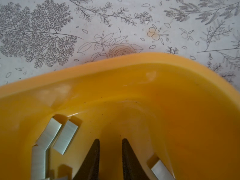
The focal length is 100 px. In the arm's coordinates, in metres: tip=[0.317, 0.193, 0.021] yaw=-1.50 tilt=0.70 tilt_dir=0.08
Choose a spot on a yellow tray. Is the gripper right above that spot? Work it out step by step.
Yellow tray: at (109, 62)
Spot straight below the gripper: (109, 143)
Error right in the picture ≈ 0.001 m
Error up in the picture ≈ 0.050 m
Picture right, in the arm's axes = (cos(yaw), sin(yaw)) = (cos(-1.50), sin(-1.50)) = (0.071, -0.997)
Picture up, in the arm's axes = (-sin(yaw), cos(yaw)) = (0.997, 0.071)
Move = error right × picture right + error up × picture up = 0.001 × (0.071, -0.997) + 0.050 × (0.997, 0.071) = (0.050, 0.003) m
Target = tip + move = (0.317, 0.193) + (0.050, 0.003) = (0.367, 0.196) m
Distance to move = √(0.050² + 0.003²) = 0.050 m
Lined up (within 0.02 m)? 0.050 ≥ 0.02, so no
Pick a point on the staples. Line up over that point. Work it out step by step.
Staples: at (64, 136)
Spot straight below the gripper: (109, 143)
Error right in the picture ≈ -0.043 m
Error up in the picture ≈ 0.007 m
Picture right, in the arm's axes = (cos(yaw), sin(yaw)) = (cos(-1.50), sin(-1.50)) = (0.071, -0.997)
Picture up, in the arm's axes = (-sin(yaw), cos(yaw)) = (0.997, 0.071)
Move = error right × picture right + error up × picture up = -0.043 × (0.071, -0.997) + 0.007 × (0.997, 0.071) = (0.004, 0.043) m
Target = tip + move = (0.317, 0.193) + (0.004, 0.043) = (0.321, 0.236) m
Distance to move = √(0.004² + 0.043²) = 0.043 m
Lined up before the move (within 0.02 m)? 0.043 ≥ 0.02, so no
